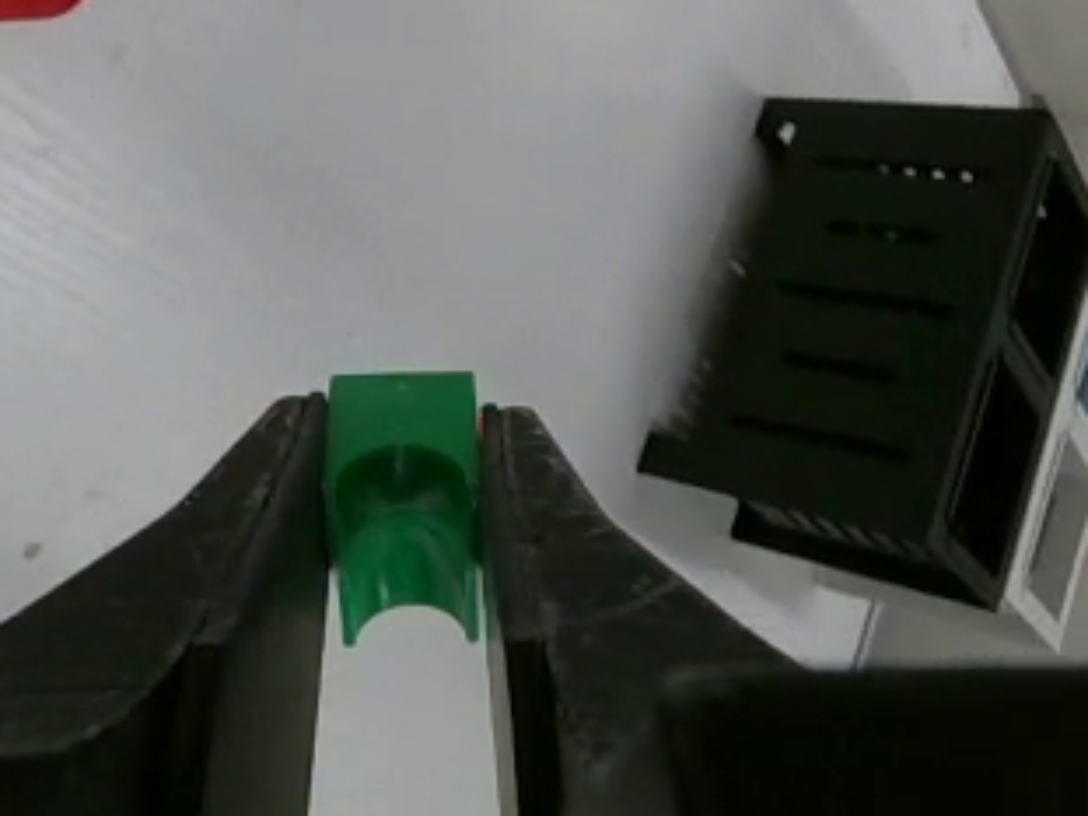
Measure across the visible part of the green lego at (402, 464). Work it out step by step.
Actual size ~ 2.4 cm
Edges: (402, 376), (402, 604)
Size in the image = 604 - 376 = 228 px
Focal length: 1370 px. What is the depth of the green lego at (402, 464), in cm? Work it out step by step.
Distance = focal length * actual size / size in the image = 1370 * 2.4 / 228 = 14.4 cm
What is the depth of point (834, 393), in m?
0.557
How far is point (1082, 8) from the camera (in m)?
0.855
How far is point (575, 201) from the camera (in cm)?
53.7
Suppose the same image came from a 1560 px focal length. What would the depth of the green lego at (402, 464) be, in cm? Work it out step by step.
Distance = focal length * actual size / size in the image = 1560 * 2.4 / 228 = 16.4 cm
